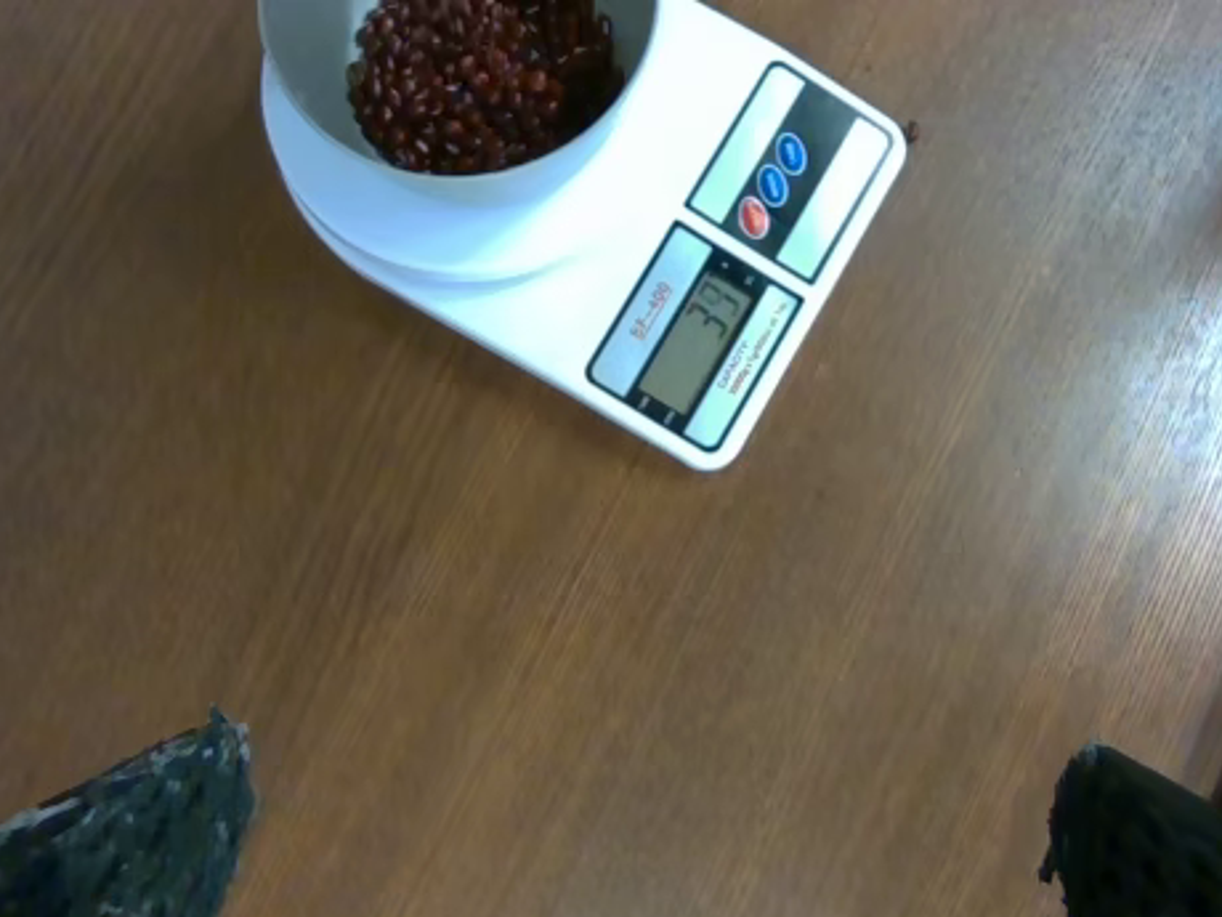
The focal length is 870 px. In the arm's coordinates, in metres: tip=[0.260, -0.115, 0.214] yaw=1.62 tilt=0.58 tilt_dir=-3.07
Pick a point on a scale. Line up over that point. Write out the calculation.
Scale: pixel (692, 240)
Going straight down, the gripper lands at: (671, 649)
Offset right in the picture ≈ 0.006 m
Offset up in the picture ≈ 0.149 m
Picture right, in the arm's axes = (cos(yaw), sin(yaw)) = (cos(1.62), sin(1.62)) = (-0.049, 0.999)
Picture up, in the arm's axes = (-sin(yaw), cos(yaw)) = (-0.999, -0.049)
Move = offset right * picture right + offset up * picture up = 0.006 * (-0.049, 0.999) + 0.149 * (-0.999, -0.049) = (-0.149, -0.001) m
Goal = tip + move = (0.260, -0.115) + (-0.149, -0.001) = (0.111, -0.116) m
Distance to move = sqrt((-0.149)^2 + (-0.001)^2) = 0.149 m
Already lined up (within 0.02 m)? 0.149 >= 0.02, so no
